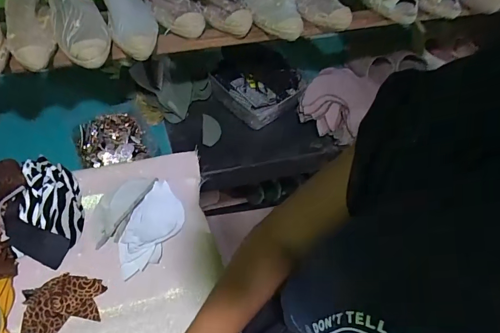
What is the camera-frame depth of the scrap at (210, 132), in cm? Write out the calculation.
Edge pixels: (211, 116), (210, 147)
Physical size across the line of sight: about 7.1 cm
Apparent size = sqrt((211 - 210)^2 + (147 - 116)^2) = 31 px
Focal length: about 370 px
Depth = focal length * physical size / apparent size = 370 * 7.1 / 31 = 84.7 cm
